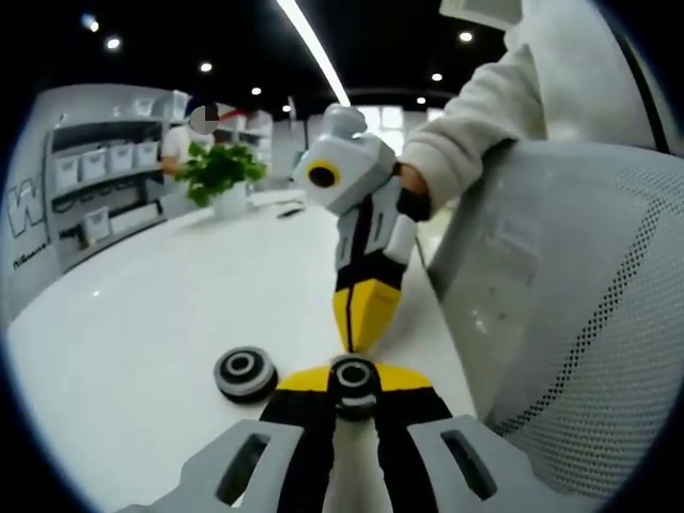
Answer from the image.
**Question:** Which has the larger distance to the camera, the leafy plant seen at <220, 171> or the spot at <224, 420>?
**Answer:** leafy plant seen at <220, 171>

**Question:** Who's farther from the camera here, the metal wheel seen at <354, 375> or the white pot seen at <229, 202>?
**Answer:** white pot

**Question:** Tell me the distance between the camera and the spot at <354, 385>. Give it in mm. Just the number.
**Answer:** 114

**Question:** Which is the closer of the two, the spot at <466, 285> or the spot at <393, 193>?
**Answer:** spot at <393, 193>

